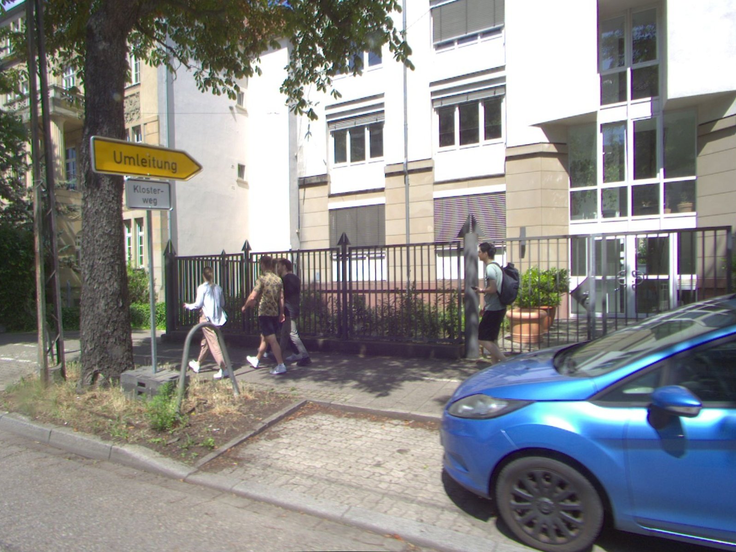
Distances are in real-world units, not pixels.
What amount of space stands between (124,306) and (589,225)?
38.9 ft

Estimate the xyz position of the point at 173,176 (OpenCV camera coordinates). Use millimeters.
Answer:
(-2352, -1147, 5341)

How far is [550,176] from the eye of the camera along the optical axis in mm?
12900

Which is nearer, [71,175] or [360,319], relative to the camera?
[360,319]

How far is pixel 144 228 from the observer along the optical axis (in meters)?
20.1

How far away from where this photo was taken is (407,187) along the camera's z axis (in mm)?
14400

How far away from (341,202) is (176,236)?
913 cm

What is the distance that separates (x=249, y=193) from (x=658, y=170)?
18.6 m

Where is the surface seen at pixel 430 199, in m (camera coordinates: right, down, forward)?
(1.93, -2.27, 14.20)

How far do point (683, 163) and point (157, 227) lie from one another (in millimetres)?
19669

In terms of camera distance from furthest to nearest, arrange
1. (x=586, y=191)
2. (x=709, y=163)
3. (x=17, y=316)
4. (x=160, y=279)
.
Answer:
(x=160, y=279) > (x=17, y=316) > (x=586, y=191) > (x=709, y=163)

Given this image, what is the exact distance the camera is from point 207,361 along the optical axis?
7.27 meters

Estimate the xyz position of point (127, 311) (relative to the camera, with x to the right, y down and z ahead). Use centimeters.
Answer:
(-316, 45, 577)

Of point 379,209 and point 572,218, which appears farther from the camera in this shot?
point 379,209

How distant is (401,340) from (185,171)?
185 inches

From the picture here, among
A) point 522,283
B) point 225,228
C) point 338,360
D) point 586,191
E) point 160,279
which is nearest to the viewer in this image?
point 522,283

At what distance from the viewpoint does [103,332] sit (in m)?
5.53

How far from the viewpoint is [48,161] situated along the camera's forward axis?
242 inches

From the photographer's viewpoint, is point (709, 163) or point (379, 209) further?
point (379, 209)

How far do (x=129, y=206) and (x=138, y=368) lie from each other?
9.96 feet

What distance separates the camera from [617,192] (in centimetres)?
1377

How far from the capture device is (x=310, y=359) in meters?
7.56

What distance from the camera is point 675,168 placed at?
14.6 meters
